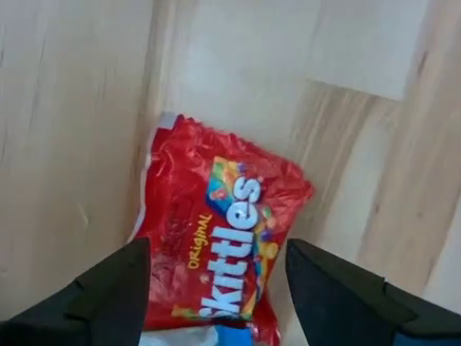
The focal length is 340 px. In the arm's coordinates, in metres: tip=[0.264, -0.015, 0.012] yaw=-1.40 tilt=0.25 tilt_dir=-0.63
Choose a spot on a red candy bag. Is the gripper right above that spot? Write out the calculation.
Red candy bag: pixel (219, 251)
Where the gripper would land: (215, 246)
Gap right in the picture: about 0.002 m
Gap up in the picture: about -0.001 m
Picture right, in the arm's axes = (cos(yaw), sin(yaw)) = (cos(-1.40), sin(-1.40)) = (0.170, -0.985)
Picture up, in the arm's axes = (-sin(yaw), cos(yaw)) = (0.985, 0.170)
Move = gap right * picture right + gap up * picture up = 0.002 * (0.170, -0.985) + (-0.001) * (0.985, 0.170) = (-0.001, -0.002) m
Target = tip + move = (0.264, -0.015) + (-0.001, -0.002) = (0.263, -0.017) m
Distance to move = sqrt((-0.001)^2 + (-0.002)^2) = 0.002 m
Lined up (within 0.02 m)? 0.002 < 0.02, so yes
